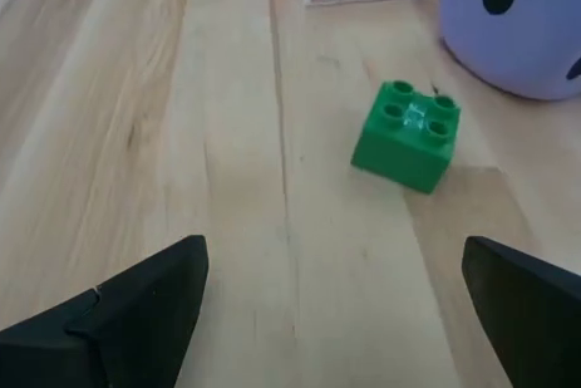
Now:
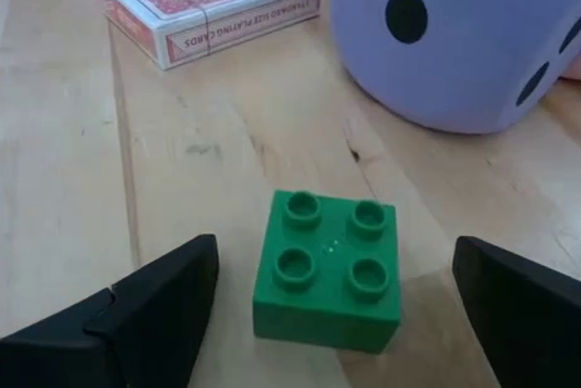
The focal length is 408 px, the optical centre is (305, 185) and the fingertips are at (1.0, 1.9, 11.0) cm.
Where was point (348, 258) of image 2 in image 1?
[427, 121]
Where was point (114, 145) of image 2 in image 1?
[268, 46]
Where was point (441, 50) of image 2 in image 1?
[519, 22]
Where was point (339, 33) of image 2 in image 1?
[443, 5]
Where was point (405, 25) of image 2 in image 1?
[496, 1]
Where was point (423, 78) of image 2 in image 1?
[501, 43]
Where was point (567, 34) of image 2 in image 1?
out of view
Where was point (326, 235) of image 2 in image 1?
[415, 107]
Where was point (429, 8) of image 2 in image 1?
out of view
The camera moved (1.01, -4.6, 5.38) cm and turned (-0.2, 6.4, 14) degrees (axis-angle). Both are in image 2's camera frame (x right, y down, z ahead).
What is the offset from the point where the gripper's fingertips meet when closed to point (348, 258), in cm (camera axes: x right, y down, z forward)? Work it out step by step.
Match in image 1: (427, 121)
Lens distortion: small
Corrected for the turn = (427, 121) rotated by (0.2, -6.4, -14) degrees = (361, 100)
Disparity in y = 100 − 258 = -158 px
Pixels from centre = 100 − 185 = -85 px
Depth = (focal length × move down − pixels from centre × move ahead) ÷ disparity = (408 × (-4.6) − (-85) × 5.38) ÷ (-158) = (-1876.8 − (-457.3)) ÷ (-158) = -1419.5 ÷ (-158) = 9.0 cm
Right of the camera = (x − centre x) × depth ÷ focal length = (348 − 305) × 9.0 ÷ 408 = 0.9 cm
Down from the camera = (y − centre y) × depth ÷ focal length = (258 − 185) × 9.0 ÷ 408 = 1.6 cm
From the fingertips = (right, down, depth) − fingertips = (0.9, 1.6, 9.0) − (1.0, 1.9, 11.0) = (-0.1, -0.3, -2.0) cm
Between the fingers? yes
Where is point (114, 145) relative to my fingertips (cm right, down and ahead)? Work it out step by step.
Match in image 1: (268, 46)
Lens distortion: small
Corrected for the turn = (268, 46) rotated by (0.2, -6.4, -14) degrees = (188, 60)
Disparity in y = 60 − 145 = -85 px
Pixels from centre = 60 − 185 = -125 px
Depth = (focal length × move down − pixels from centre × move ahead) ÷ disparity = (408 × (-4.6) − (-125) × 5.38) ÷ (-85) = (-1876.8 − (-672.5)) ÷ (-85) = -1204.3 ÷ (-85) = 14.2 cm
Right of the camera = (x − centre x) × depth ÷ focal length = (114 − 305) × 14.2 ÷ 408 = -6.6 cm
Down from the camera = (y − centre y) × depth ÷ focal length = (145 − 185) × 14.2 ÷ 408 = -1.4 cm
From the fingertips = (right, down, depth) − fingertips = (-6.6, -1.4, 14.2) − (1.0, 1.9, 11.0) = (-7.6, -3.3, 3.2) cm
Between the fingers? no
